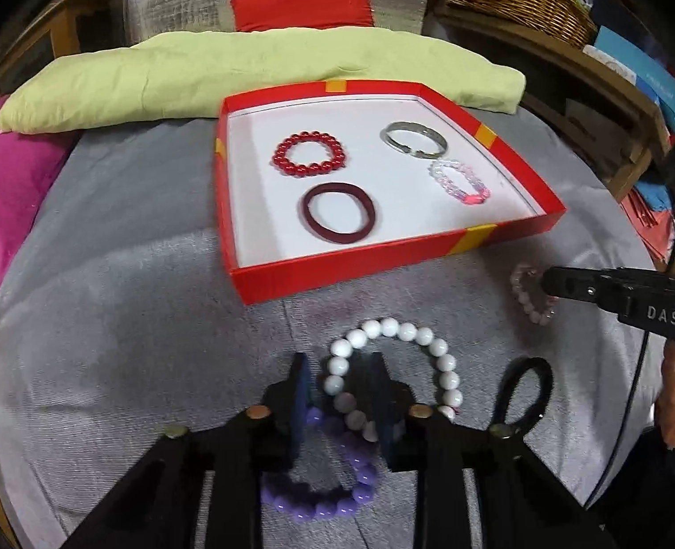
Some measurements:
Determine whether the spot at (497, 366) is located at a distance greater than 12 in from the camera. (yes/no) No.
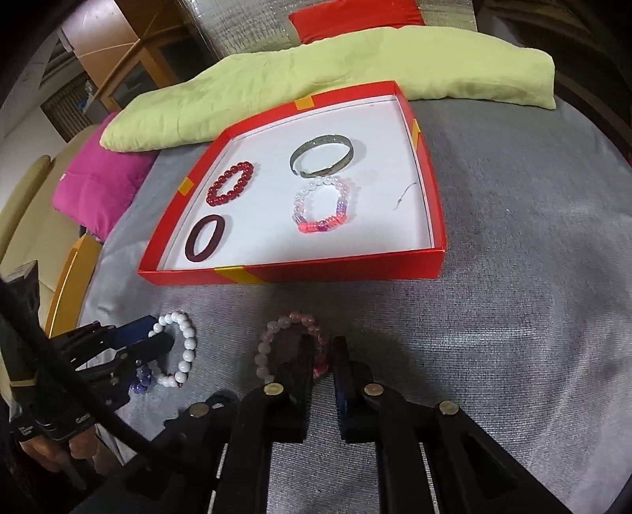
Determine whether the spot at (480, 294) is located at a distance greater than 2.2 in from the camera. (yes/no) Yes.
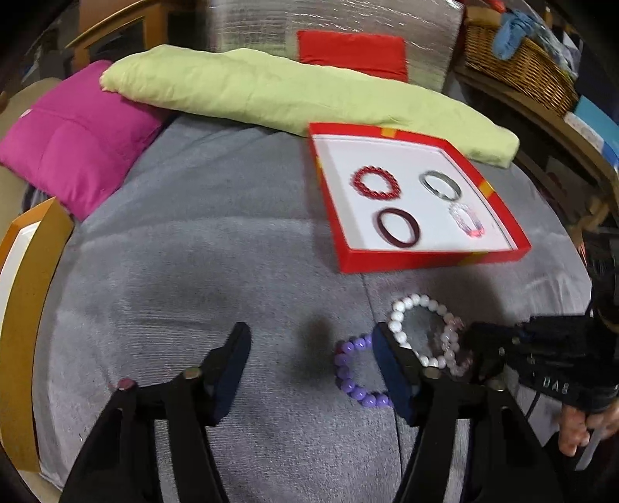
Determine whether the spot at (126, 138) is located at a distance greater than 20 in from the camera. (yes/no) No.
